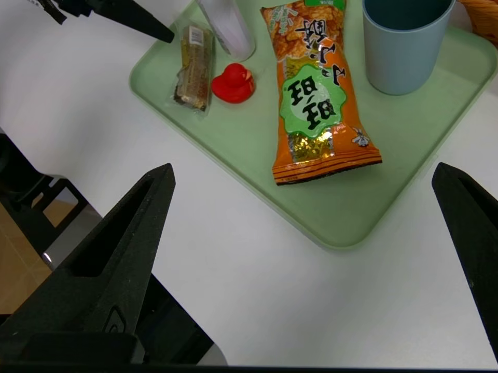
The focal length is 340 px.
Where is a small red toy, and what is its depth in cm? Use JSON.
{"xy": [232, 84], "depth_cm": 38.4}
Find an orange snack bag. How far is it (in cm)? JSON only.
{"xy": [324, 144], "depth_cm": 32.9}
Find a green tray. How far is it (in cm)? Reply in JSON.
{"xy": [334, 206], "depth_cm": 34.2}
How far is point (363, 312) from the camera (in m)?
0.308
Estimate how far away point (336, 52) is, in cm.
33.7
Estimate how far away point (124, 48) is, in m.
0.495
